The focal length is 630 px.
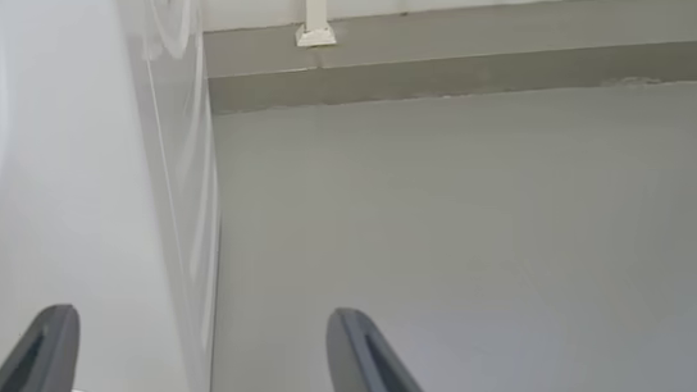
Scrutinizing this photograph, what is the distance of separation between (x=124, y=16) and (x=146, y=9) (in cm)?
5.1

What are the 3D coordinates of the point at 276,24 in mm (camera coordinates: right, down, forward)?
(-131, -310, 1168)

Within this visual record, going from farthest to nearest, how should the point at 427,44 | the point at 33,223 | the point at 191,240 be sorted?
the point at 427,44
the point at 191,240
the point at 33,223

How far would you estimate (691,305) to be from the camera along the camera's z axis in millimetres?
723

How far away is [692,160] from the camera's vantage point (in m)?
0.959

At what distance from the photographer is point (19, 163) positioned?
331mm

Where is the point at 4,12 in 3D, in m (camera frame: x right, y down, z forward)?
(-0.166, -0.092, 0.285)

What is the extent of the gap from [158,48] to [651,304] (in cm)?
57.2

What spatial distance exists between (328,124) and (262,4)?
0.873 feet

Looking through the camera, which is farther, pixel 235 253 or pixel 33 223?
pixel 235 253

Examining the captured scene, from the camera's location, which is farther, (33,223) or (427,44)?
(427,44)

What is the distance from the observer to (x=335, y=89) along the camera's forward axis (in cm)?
110.1

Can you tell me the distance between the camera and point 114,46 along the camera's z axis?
0.303 meters

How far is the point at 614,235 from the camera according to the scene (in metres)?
0.822

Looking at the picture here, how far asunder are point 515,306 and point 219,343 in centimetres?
30.8

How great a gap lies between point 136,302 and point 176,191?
0.079 metres

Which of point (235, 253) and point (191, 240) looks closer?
point (191, 240)

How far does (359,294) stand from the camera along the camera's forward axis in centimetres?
71.9

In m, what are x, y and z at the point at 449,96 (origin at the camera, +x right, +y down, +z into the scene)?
(0.160, -0.165, 1.148)

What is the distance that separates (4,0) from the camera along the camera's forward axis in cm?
28.2

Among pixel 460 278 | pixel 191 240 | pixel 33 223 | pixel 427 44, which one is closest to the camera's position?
pixel 33 223

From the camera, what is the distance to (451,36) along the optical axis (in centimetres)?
118.5

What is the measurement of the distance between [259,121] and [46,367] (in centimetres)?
101.9
